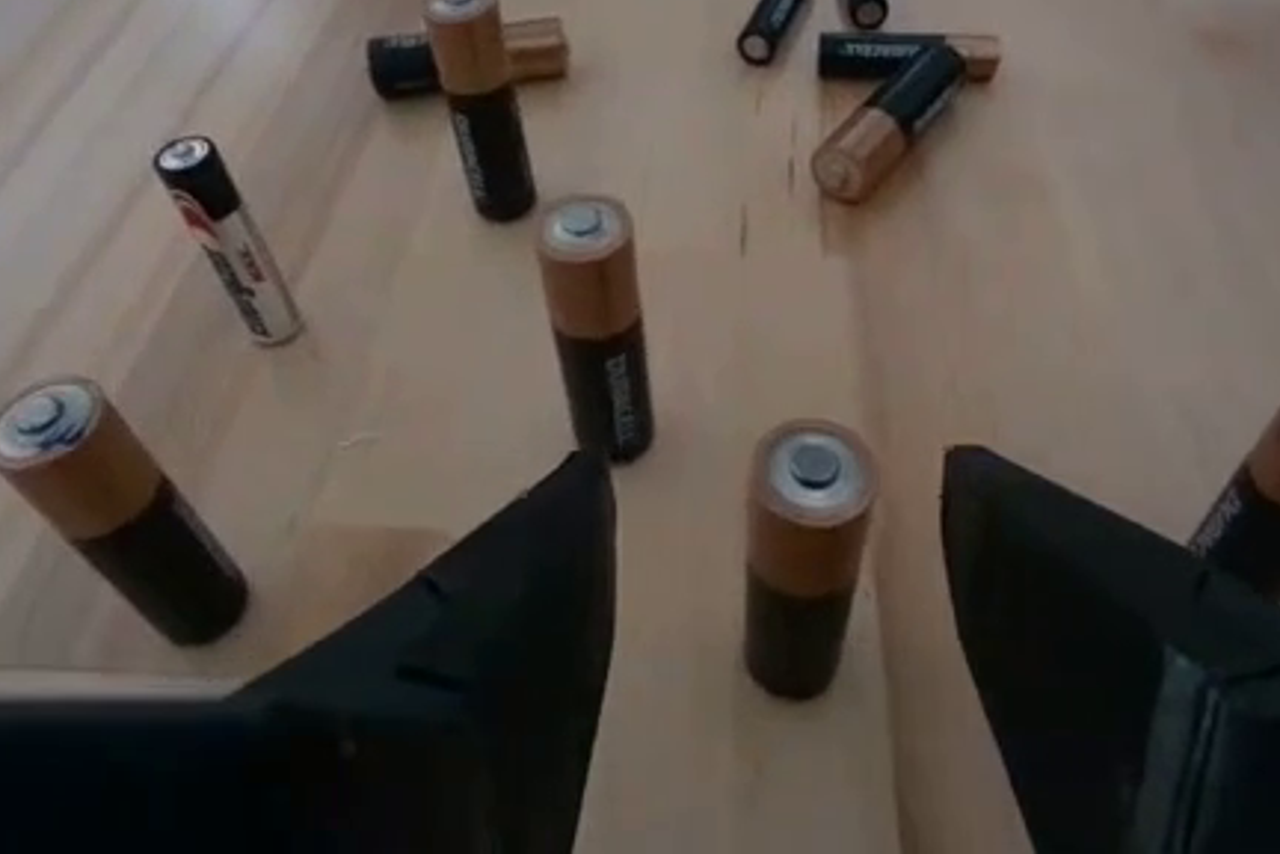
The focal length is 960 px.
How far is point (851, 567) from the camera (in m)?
0.11
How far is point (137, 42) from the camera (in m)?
0.27
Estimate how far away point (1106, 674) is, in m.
0.07
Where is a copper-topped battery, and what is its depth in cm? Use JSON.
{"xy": [807, 550], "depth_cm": 10.3}
